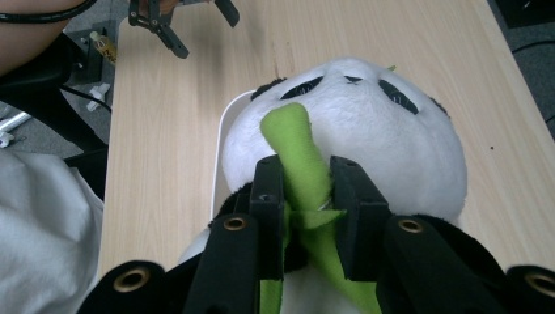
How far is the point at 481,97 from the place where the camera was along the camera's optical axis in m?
0.39

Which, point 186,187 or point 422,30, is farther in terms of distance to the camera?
point 422,30

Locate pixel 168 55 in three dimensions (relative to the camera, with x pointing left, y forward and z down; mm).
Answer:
(179, 465, -166)

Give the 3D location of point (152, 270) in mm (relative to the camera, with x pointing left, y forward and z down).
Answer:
(26, 60, 24)

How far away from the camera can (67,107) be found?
0.55 m

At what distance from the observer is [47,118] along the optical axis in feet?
1.77

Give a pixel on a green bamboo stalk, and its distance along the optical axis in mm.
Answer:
(300, 156), 99 mm

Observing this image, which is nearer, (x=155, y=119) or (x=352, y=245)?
(x=352, y=245)

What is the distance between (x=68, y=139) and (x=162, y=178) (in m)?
0.39

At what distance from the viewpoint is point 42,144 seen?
1205 mm

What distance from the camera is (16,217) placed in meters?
0.41

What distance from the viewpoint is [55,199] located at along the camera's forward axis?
1.468 ft

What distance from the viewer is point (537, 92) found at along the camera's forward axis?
3.553 feet

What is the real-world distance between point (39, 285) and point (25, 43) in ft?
1.12

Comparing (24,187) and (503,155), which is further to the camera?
(24,187)

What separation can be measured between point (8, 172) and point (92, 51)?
3.649 feet

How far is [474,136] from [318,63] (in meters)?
0.24

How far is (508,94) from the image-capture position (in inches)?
15.19
